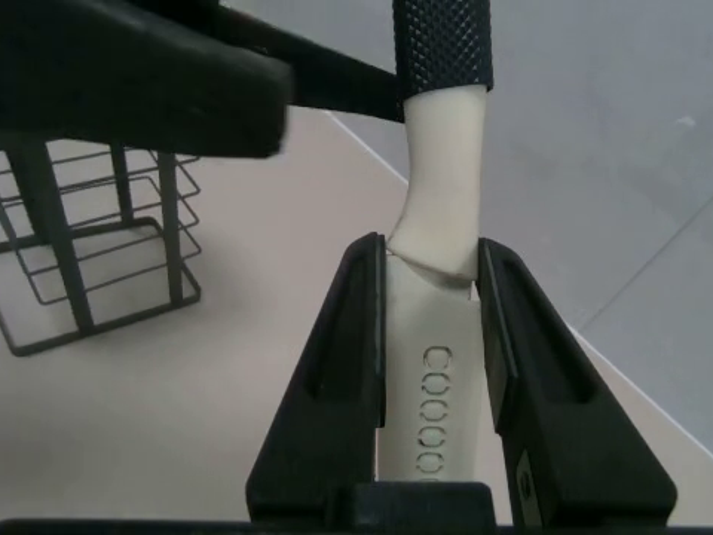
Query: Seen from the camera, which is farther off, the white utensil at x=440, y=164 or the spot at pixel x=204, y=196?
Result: Between the white utensil at x=440, y=164 and the spot at pixel x=204, y=196, the one lying at greater depth is the spot at pixel x=204, y=196.
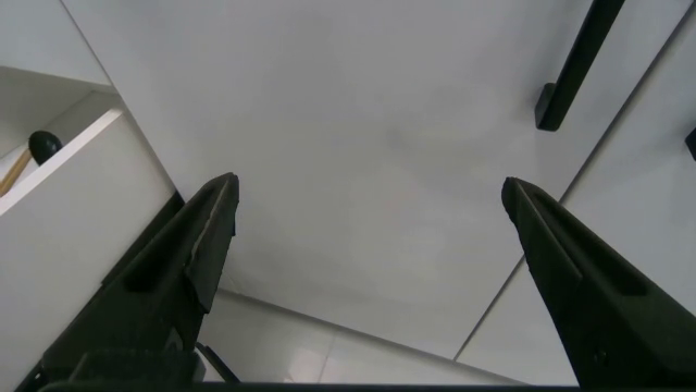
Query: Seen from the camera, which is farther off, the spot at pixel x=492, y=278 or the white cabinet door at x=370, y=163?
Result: Between the spot at pixel x=492, y=278 and the white cabinet door at x=370, y=163, the one lying at greater depth is the spot at pixel x=492, y=278.
